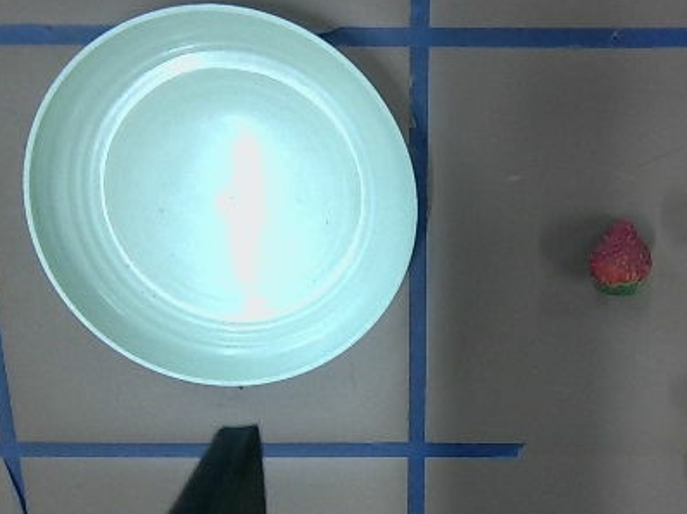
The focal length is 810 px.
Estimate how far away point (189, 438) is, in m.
0.471
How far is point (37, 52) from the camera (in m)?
0.409
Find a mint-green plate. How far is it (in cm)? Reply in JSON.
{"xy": [221, 190], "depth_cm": 42.6}
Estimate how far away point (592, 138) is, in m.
0.427
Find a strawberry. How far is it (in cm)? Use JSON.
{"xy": [622, 261], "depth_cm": 41.7}
